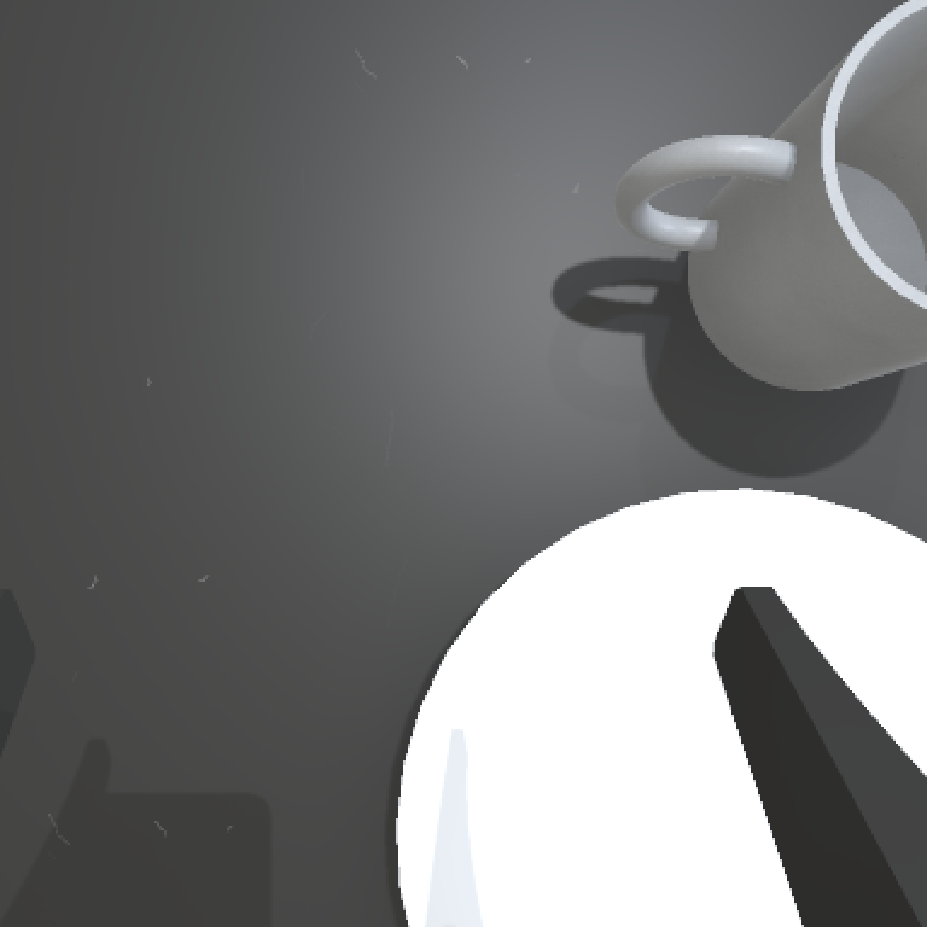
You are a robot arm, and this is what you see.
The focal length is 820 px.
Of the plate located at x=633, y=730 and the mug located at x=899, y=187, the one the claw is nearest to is the plate.
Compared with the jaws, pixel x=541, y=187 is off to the right.
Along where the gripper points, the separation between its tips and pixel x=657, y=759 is 71 millimetres.
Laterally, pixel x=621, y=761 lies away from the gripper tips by 76 millimetres to the right.
